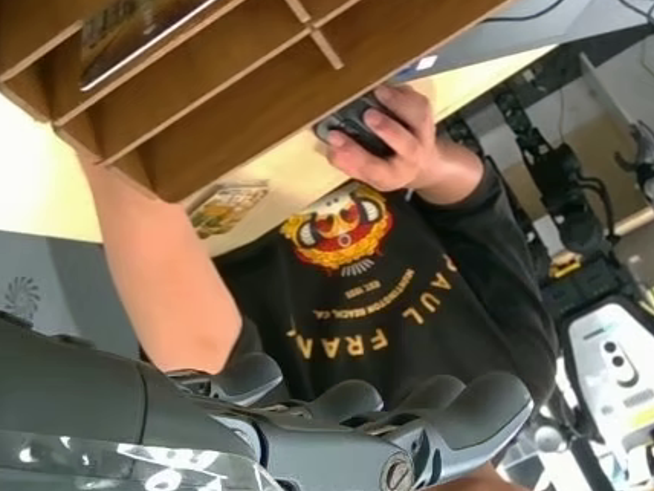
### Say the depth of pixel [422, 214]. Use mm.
751 mm.

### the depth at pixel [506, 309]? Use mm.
742 mm.

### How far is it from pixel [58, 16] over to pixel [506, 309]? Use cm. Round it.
63 cm.

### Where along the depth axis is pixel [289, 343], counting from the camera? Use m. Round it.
0.71 m.

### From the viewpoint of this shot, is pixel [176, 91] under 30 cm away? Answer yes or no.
Yes.

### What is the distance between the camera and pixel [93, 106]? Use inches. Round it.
10 in.

